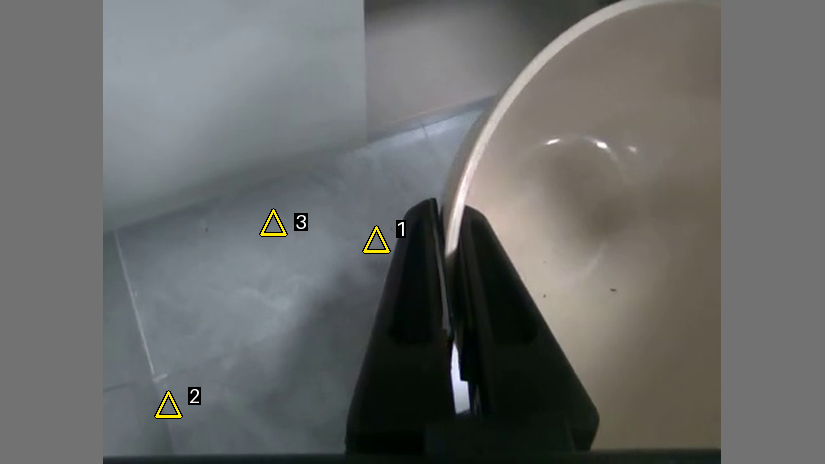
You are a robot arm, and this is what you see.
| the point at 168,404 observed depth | 0.644m. |
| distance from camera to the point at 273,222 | 0.714m. |
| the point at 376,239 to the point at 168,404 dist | 0.417m. |
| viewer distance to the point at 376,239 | 0.731m. |
